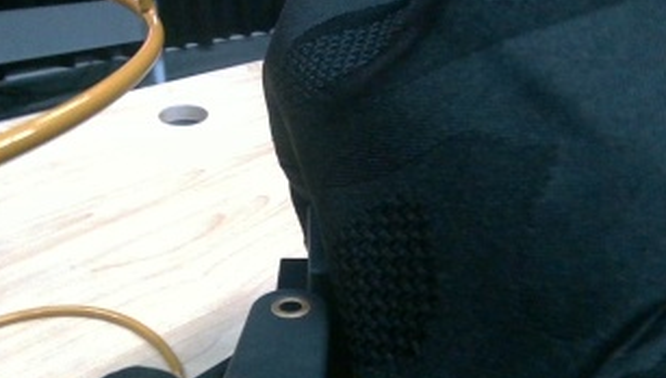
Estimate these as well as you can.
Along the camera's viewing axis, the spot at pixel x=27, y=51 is 151 centimetres out.
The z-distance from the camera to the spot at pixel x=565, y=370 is 6 centimetres.
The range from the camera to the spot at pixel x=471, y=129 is 7 centimetres.
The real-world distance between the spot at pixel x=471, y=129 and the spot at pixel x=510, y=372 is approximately 3 centimetres.
